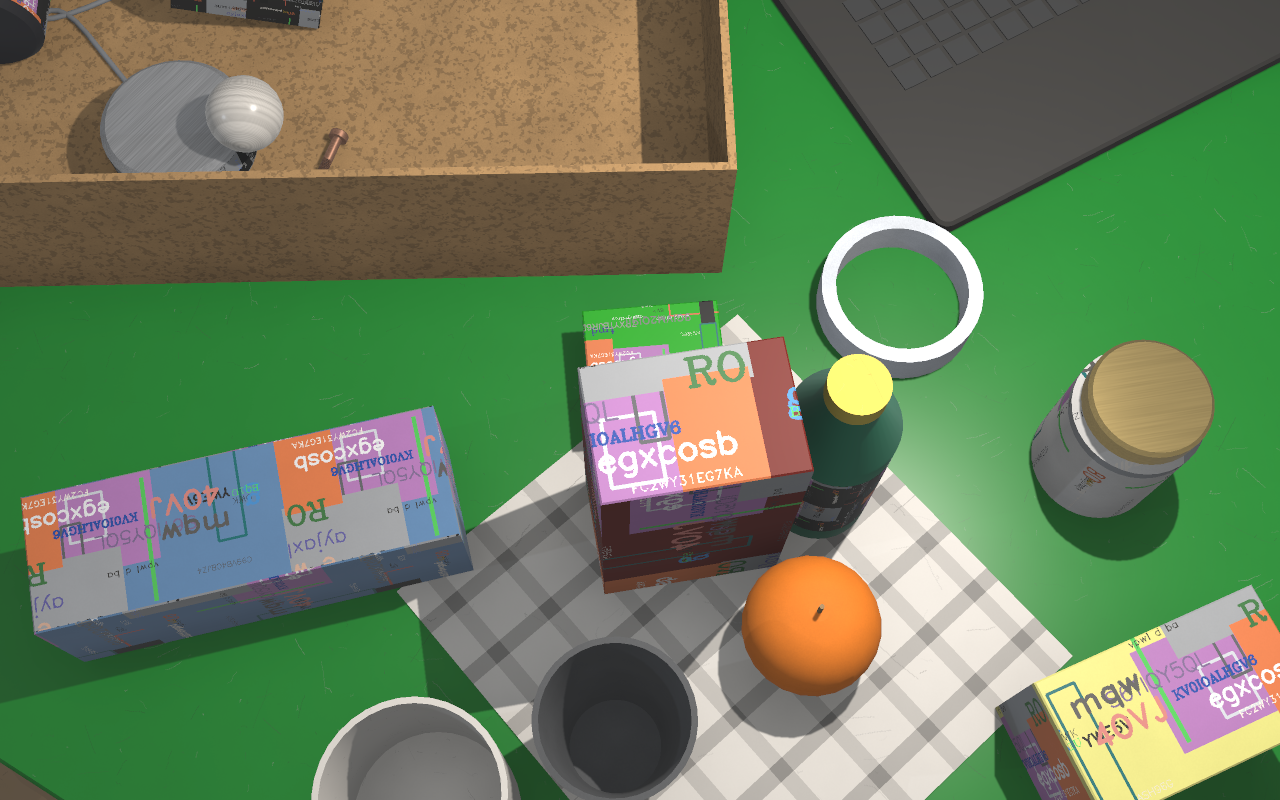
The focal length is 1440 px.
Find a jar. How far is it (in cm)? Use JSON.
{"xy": [1122, 428], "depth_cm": 70.7}
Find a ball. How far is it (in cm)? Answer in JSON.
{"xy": [244, 113], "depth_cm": 79.4}
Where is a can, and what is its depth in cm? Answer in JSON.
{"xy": [166, 122], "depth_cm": 83.4}
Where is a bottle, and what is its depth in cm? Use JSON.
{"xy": [846, 441], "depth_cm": 67.2}
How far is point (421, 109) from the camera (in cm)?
88.3
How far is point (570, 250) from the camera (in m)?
0.82
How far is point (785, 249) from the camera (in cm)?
85.6
